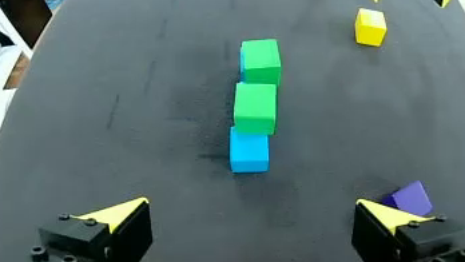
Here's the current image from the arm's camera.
Scanning the photo from top to bottom, which of the green cube near x=254, y=98 or the yellow cube near x=369, y=24 would you reach first?
A: the green cube B: the yellow cube
Answer: B
To approach the green cube near x=254, y=98 from the side facing the yellow cube near x=369, y=24, do I come in from the right or left, in the camera view?
A: left B: right
Answer: B
Making a two-panel strip of the yellow cube near x=369, y=24 and the green cube near x=254, y=98 arranged as they are in the photo, which panel goes on the left, the green cube near x=254, y=98 or the yellow cube near x=369, y=24?
A: the yellow cube B: the green cube
Answer: B
